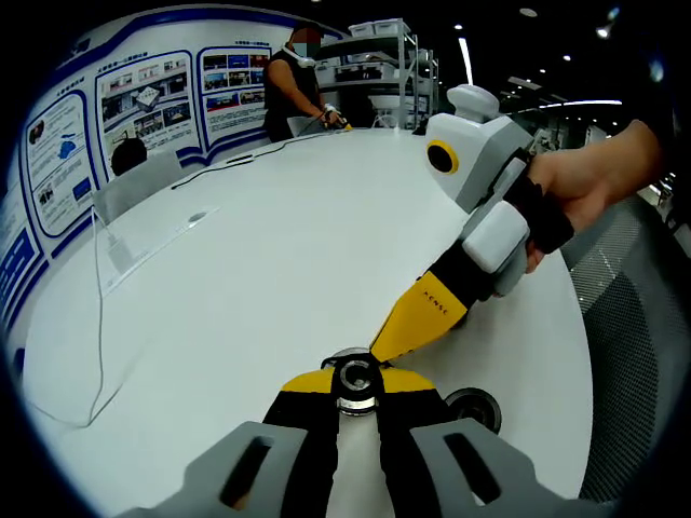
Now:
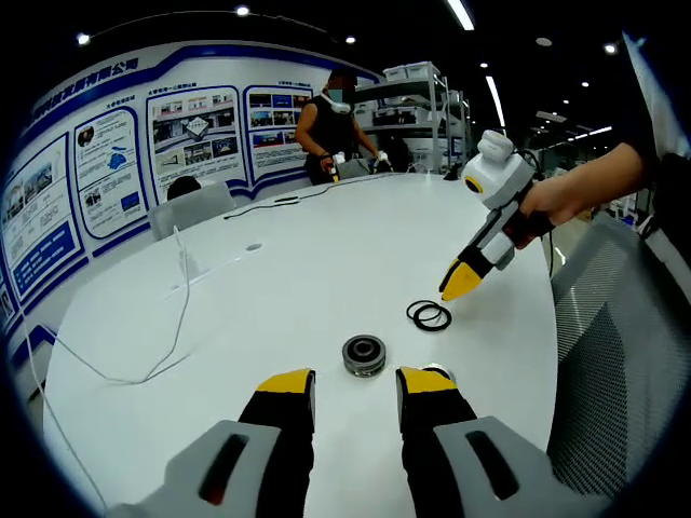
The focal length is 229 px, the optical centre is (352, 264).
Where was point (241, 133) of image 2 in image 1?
[194, 98]
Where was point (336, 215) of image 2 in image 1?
[295, 170]
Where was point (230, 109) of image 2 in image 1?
[183, 74]
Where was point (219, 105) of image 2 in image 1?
[171, 71]
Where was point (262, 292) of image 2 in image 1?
[202, 279]
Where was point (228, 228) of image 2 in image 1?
[171, 198]
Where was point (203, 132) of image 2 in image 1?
[154, 101]
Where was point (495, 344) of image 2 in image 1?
[525, 338]
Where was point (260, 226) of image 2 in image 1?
[208, 191]
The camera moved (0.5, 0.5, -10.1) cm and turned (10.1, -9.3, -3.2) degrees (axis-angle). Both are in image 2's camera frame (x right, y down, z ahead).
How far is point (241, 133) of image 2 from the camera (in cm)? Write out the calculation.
Same point in image 1: (194, 98)
Lens distortion: too large to triangulate
Estimated depth: about 178.7 cm
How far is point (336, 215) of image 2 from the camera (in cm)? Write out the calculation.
Same point in image 1: (295, 170)
Lens distortion: too large to triangulate
Estimated depth: about 68.6 cm
